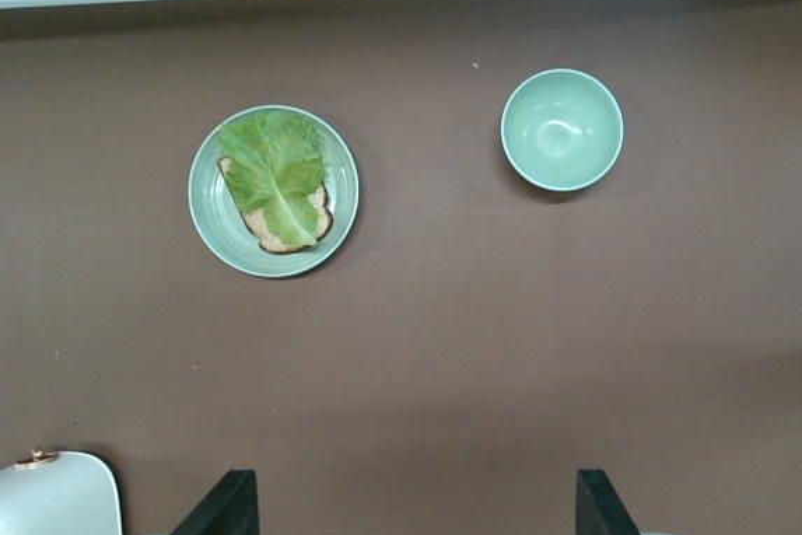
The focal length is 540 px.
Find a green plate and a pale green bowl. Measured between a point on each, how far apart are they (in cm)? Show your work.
Green plate: at (221, 228), depth ≈ 63.8 cm
Pale green bowl: at (561, 122), depth ≈ 63.2 cm
Difference across the image ≈ 41.9 cm
Depth difference = 63.8 − 63.2 = 0.6 cm
Straight-line distance = √(difference across the image² + depth difference²) = √(41.9² + 0.6²) = 41.9 cm
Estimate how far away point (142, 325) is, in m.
0.652
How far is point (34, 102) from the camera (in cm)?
65.5
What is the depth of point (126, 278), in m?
0.652
